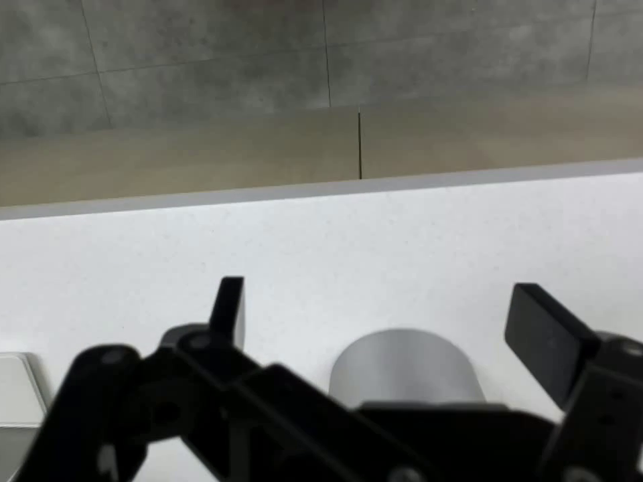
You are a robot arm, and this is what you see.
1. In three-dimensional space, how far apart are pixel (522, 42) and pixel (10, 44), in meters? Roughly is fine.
1.29 m
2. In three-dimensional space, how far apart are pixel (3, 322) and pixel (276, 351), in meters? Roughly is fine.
0.30 m
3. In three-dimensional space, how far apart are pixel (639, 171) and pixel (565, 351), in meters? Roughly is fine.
0.35 m
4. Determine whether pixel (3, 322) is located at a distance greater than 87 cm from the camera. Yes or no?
No
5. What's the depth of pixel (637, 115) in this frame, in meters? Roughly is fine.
0.70 m
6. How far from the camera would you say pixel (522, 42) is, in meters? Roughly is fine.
1.17 m
